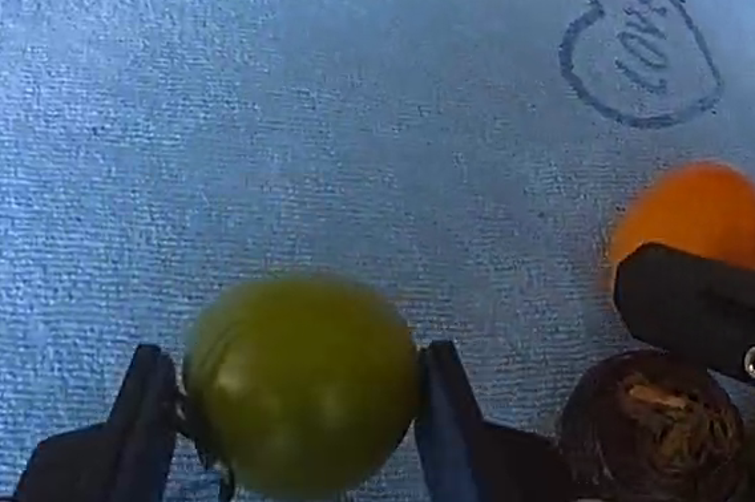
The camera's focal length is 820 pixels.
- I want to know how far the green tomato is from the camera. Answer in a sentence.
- It's roughly 4.3 in from the lens.
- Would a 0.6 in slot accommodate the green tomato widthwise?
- no
